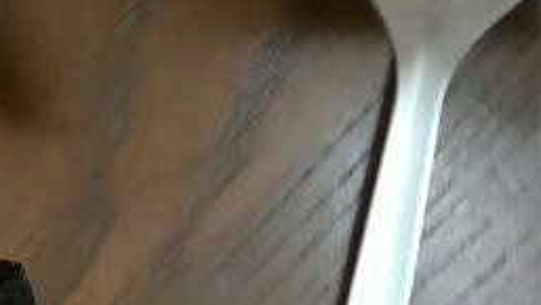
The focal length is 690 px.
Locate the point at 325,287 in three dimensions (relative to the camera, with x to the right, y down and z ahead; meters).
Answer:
(0.011, 0.025, 0.133)

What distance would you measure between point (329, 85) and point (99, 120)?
0.040 meters

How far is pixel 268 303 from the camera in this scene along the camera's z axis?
136 millimetres

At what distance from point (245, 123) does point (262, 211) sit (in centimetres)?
1.8

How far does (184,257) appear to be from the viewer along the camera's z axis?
13.3 centimetres

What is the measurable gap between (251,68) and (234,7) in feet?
0.035

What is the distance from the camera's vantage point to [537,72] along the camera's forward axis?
108 millimetres

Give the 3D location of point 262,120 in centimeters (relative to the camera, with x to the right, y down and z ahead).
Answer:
(-0.1, -0.6, 11.7)

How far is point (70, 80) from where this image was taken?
0.117 metres

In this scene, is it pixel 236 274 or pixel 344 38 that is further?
pixel 236 274

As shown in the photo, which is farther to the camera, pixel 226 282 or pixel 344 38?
pixel 226 282

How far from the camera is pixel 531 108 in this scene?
0.111 m

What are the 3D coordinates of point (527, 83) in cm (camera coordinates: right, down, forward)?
(4.3, -1.1, 10.9)

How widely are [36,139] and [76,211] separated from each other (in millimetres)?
15

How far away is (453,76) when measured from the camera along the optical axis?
110 millimetres

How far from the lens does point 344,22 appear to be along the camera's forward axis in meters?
0.107

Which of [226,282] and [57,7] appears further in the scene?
[226,282]

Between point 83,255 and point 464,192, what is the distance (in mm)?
71

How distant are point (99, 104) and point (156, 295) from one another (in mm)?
41

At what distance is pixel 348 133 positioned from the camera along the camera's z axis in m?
0.117

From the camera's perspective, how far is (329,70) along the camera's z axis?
0.366 feet
